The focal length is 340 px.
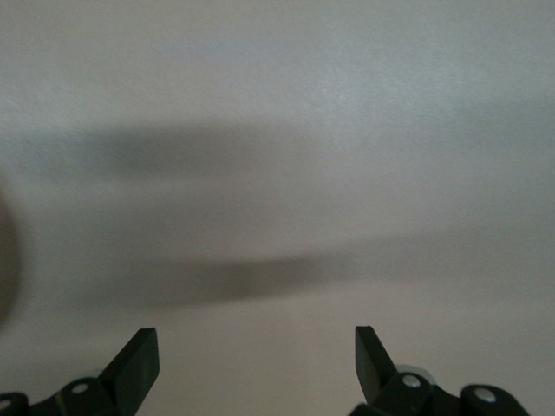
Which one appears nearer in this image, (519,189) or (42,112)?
(42,112)

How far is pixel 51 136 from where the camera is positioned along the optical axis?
206 millimetres

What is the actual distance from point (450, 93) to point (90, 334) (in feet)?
0.966

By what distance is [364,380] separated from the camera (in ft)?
0.432

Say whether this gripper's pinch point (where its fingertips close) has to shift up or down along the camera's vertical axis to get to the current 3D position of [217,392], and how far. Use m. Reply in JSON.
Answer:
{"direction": "down", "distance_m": 0.079}

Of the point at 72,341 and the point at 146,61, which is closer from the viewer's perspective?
the point at 146,61

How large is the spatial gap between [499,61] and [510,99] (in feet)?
0.081

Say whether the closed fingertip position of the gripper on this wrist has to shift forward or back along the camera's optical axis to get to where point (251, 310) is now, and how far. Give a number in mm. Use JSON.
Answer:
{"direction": "forward", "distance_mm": 75}

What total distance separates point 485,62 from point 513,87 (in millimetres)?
25

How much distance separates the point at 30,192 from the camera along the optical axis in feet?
0.702

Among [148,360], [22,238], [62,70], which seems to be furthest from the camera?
[22,238]

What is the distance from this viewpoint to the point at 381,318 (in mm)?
244

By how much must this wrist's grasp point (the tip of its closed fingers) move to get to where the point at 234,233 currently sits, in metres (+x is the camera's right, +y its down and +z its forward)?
(-0.019, -0.044, 0.062)

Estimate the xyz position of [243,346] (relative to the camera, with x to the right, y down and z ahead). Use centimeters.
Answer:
(-2.7, 10.0, 24.5)

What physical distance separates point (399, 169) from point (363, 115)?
0.139 feet

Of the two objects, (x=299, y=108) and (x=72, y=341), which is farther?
(x=72, y=341)

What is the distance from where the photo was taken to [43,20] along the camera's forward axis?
19.1 centimetres

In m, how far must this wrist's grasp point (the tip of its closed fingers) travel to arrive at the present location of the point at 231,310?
0.079

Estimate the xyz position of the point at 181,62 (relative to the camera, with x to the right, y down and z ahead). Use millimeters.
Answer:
(-59, -88, 200)

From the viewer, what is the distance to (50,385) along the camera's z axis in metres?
0.246

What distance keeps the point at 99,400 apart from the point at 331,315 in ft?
0.568

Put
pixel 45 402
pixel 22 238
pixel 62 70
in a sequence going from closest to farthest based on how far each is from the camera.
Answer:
1. pixel 45 402
2. pixel 62 70
3. pixel 22 238

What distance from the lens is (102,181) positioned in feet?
0.703

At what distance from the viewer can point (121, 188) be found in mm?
216

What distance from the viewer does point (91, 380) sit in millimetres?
107

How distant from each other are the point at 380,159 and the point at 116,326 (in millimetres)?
216

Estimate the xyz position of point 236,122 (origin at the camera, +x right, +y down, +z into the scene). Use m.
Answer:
(-0.027, -0.054, 0.209)
